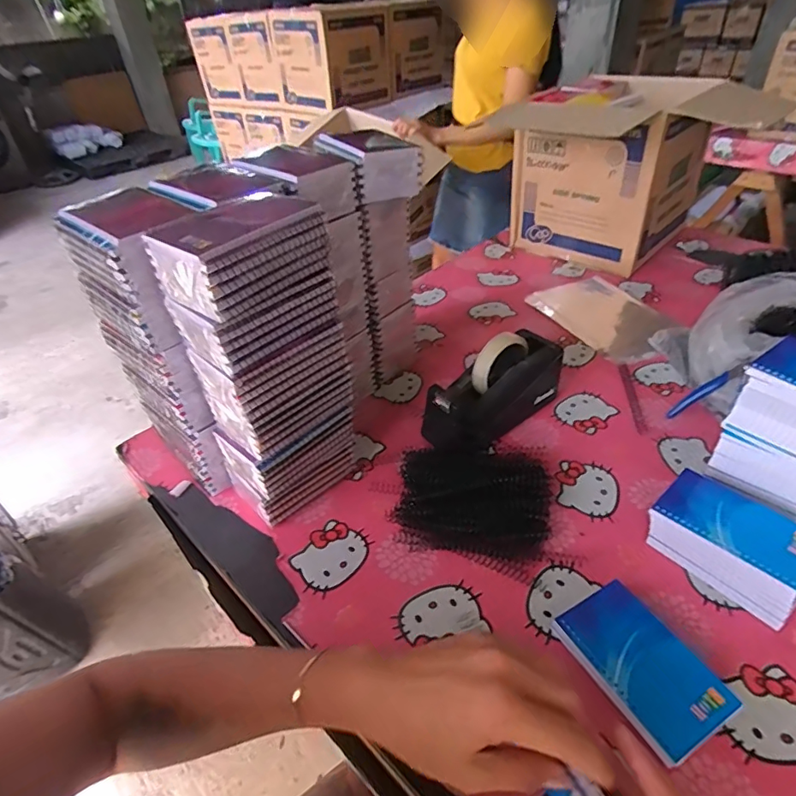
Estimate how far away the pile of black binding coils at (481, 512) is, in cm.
57.3
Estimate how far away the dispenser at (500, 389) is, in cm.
66.4
